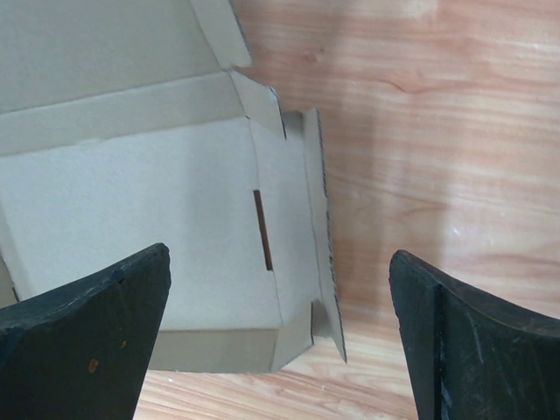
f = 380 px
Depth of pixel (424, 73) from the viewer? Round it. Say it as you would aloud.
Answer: Twenty centimetres
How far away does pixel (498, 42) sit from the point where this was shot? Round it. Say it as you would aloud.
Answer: Nineteen centimetres
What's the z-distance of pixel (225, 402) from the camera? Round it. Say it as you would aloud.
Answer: Twenty-five centimetres
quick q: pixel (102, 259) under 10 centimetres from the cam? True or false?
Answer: False
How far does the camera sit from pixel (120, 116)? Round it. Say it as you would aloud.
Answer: Twenty-four centimetres
